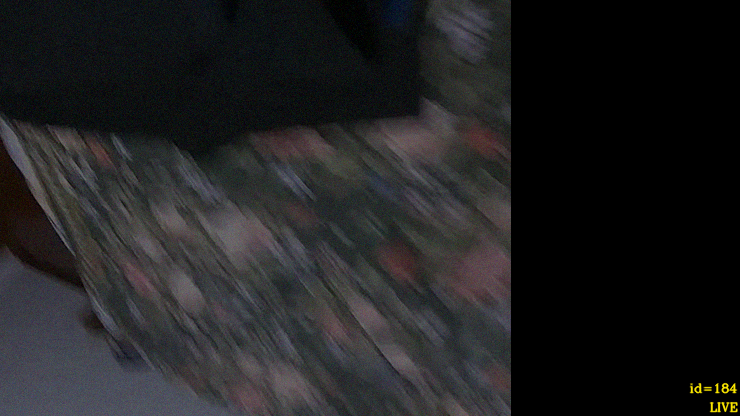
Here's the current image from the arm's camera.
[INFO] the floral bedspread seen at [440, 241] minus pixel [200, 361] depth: -22cm.
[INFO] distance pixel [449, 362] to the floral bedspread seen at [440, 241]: 14cm.
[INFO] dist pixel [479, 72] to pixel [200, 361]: 47cm.
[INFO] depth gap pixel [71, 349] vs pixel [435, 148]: 138cm.
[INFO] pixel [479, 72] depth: 19cm.
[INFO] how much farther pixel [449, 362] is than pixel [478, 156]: 12cm.
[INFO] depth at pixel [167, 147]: 27cm.
